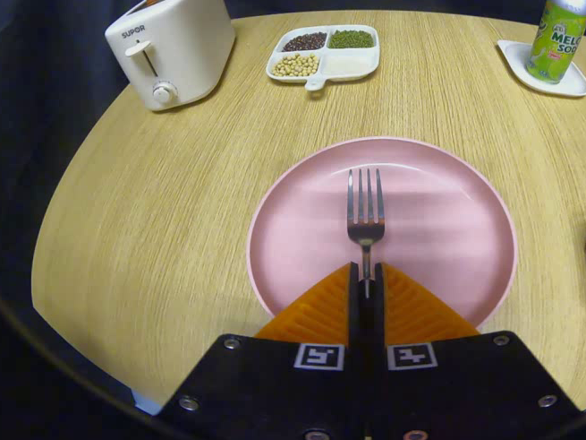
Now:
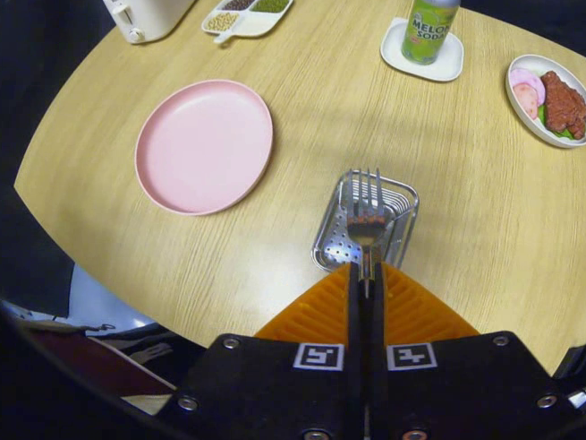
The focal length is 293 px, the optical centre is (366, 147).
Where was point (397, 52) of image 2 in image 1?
[527, 75]
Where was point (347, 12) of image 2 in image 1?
[441, 40]
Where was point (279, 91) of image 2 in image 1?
[442, 141]
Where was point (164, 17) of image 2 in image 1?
[205, 63]
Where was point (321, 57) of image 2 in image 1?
[460, 91]
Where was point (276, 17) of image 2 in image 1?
[371, 52]
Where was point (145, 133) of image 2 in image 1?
[258, 243]
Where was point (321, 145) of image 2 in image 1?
[537, 193]
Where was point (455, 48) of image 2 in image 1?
hidden
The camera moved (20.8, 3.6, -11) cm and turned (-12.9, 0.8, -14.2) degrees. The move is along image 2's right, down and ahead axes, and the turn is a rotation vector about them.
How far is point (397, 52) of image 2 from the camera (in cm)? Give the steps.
In image 1: (527, 75)
Lens distortion: too large to triangulate
Estimated depth ≈ 44.8 cm
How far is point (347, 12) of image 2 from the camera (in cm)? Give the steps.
In image 1: (441, 40)
Lens distortion: too large to triangulate
Estimated depth ≈ 49.6 cm
